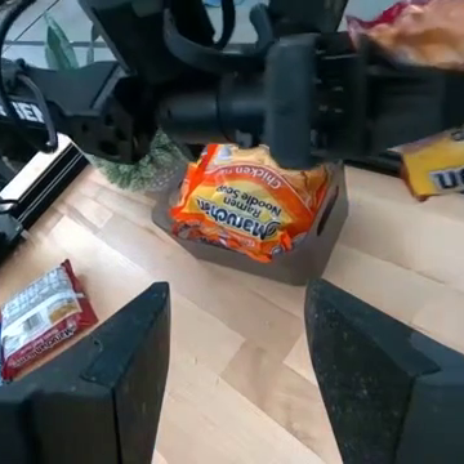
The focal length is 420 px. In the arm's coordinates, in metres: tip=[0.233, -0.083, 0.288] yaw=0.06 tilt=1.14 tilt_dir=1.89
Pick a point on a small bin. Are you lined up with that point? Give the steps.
Small bin: at (308, 258)
Going straight down, the gripper lands: below the picture
Offset right in the picture ≈ -0.028 m
Offset up in the picture ≈ 0.190 m
Picture right, in the arm's axes = (cos(yaw), sin(yaw)) = (cos(0.06), sin(0.06)) = (0.998, 0.060)
Picture up, in the arm's axes = (-sin(yaw), cos(yaw)) = (-0.060, 0.998)
Move = offset right × picture right + offset up × picture up = -0.028 × (0.998, 0.060) + 0.190 × (-0.060, 0.998) = (-0.039, 0.188) m
Goal = tip + move = (0.233, -0.083) + (-0.039, 0.188) = (0.194, 0.105) m
Length of the move = √((-0.039)² + 0.188²) = 0.192 m
Lined up (within 0.02 m)? 0.192 ≥ 0.02, so no
